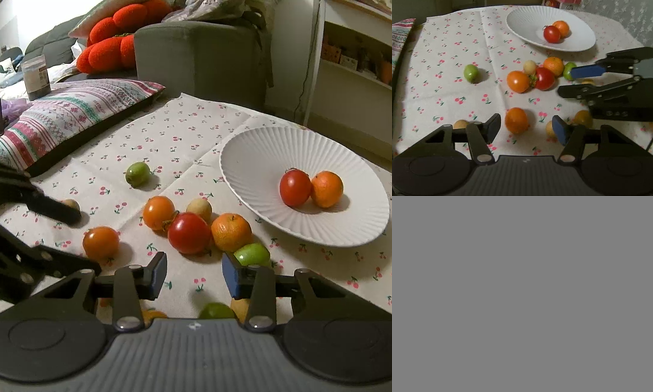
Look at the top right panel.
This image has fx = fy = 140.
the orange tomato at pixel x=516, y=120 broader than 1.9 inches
Nope
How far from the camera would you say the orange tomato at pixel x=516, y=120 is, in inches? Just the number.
6.6
